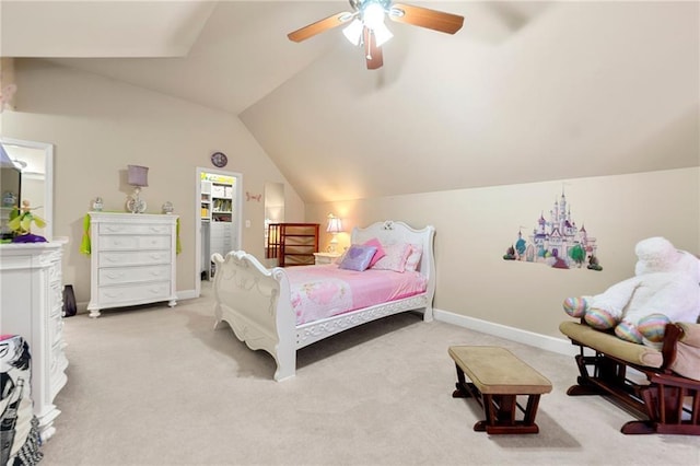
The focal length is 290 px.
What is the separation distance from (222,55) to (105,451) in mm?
3486

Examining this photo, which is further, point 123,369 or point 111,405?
point 123,369

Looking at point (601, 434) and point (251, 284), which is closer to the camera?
point (601, 434)

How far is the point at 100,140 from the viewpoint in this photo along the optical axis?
3.71 metres

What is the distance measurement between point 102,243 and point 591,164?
5158mm

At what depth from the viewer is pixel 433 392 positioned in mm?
2012

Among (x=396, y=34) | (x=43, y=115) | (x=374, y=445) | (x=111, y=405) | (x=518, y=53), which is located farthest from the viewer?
(x=43, y=115)

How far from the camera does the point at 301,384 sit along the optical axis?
81.7 inches

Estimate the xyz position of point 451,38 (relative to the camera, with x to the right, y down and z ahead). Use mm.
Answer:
(817, -1567, 2316)

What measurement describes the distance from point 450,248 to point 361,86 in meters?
2.15

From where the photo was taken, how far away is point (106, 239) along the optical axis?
343 centimetres

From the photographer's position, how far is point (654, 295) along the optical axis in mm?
1849

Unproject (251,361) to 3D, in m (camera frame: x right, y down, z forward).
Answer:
(-0.83, 1.08, 2.41)

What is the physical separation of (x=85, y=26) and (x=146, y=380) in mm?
2732

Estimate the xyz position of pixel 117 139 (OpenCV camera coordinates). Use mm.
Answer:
(-3102, -1248, 3830)

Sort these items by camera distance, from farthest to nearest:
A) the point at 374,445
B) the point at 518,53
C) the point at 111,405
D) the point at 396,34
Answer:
the point at 396,34, the point at 518,53, the point at 111,405, the point at 374,445

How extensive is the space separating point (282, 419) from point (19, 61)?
477 centimetres

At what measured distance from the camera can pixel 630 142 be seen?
221 cm

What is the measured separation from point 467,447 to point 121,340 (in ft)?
10.2

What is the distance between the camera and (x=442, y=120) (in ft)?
9.59

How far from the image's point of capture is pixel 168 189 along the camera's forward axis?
4250mm

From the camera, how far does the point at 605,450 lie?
1503 mm
